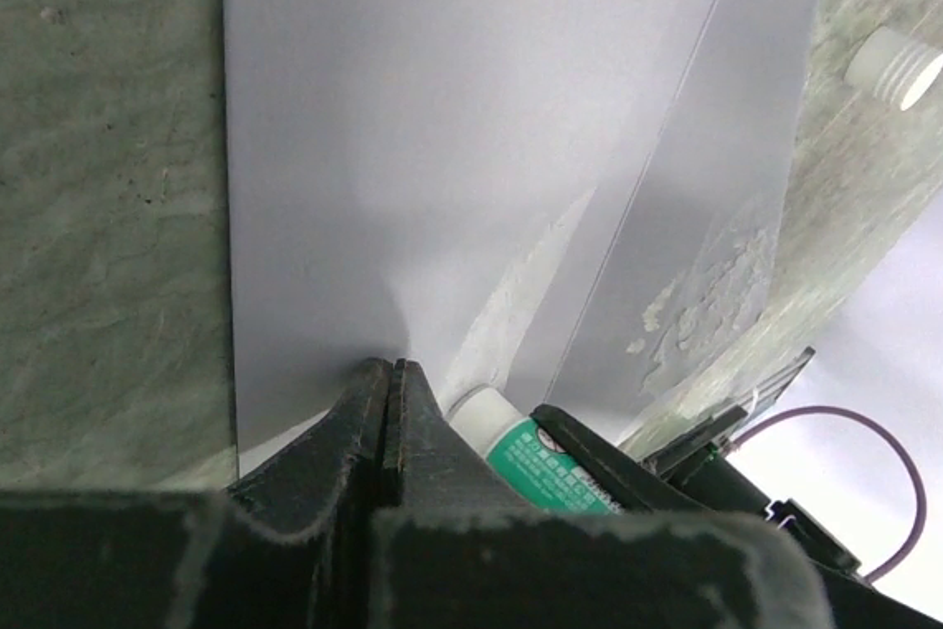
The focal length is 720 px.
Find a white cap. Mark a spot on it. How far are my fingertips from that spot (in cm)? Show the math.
Where the fingertips would meet: pixel (391, 372), depth ~ 14.9 cm
White cap: pixel (899, 65), depth ~ 22.1 cm
Ahead = object depth - fingertip depth = 22.1 - 14.9 = 7.2 cm
Right of the fingertips ~ 15.6 cm
Down from the fingertips ~ -8.7 cm
Total distance = sqrt(ahead**2 + right**2 + down**2) = sqrt(7.2**2 + 15.6**2 + (-8.7)**2) = 19.3 cm
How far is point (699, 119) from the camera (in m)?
0.18
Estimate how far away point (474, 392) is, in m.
0.19
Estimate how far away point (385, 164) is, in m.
0.11
